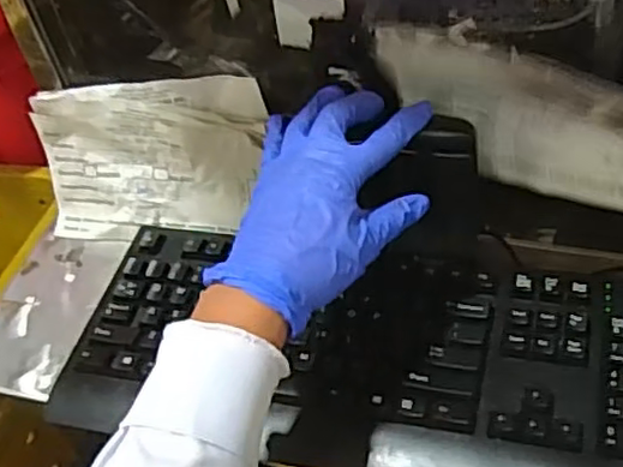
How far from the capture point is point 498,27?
0.45 meters

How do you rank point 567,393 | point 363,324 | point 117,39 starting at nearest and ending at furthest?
point 567,393 < point 363,324 < point 117,39

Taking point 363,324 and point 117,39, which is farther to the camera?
point 117,39

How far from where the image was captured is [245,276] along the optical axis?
0.38 metres

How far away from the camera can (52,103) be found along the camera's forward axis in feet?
2.03

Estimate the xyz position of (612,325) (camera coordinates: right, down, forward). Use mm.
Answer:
(199, 61, 468)

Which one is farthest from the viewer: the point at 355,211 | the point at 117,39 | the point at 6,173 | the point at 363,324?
the point at 6,173

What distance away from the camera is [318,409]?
1.576ft

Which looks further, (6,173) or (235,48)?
(6,173)

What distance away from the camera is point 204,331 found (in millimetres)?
367

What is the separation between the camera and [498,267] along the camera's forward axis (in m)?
0.52

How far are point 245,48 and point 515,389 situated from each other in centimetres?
30.1

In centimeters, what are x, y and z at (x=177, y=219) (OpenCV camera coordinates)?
(-11.0, -1.3, 63.2)

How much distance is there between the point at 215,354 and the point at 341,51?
0.25 metres

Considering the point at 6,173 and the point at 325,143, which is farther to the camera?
the point at 6,173

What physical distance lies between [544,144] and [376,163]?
0.12m

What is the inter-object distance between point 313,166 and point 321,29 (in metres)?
0.13

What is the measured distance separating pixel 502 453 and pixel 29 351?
0.37 m

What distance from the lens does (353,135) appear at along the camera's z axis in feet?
1.45

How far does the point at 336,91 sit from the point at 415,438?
0.733 ft

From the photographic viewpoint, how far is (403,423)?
466 mm

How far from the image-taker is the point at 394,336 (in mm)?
497

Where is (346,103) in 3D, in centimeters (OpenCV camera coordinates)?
(2.2, -7.8, 44.2)
